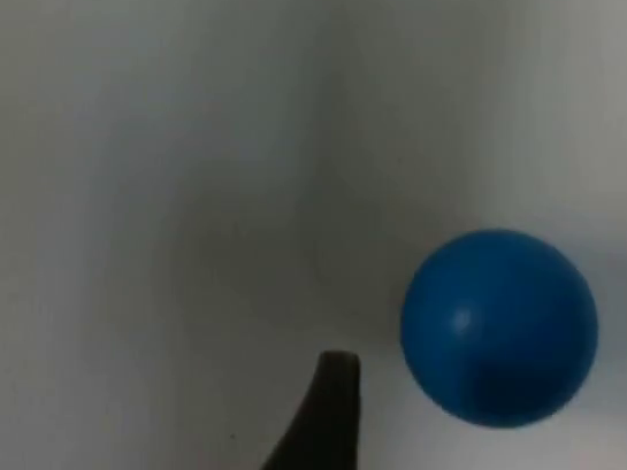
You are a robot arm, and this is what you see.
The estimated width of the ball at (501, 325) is 4.3 centimetres.
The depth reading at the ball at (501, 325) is 14.9 centimetres.
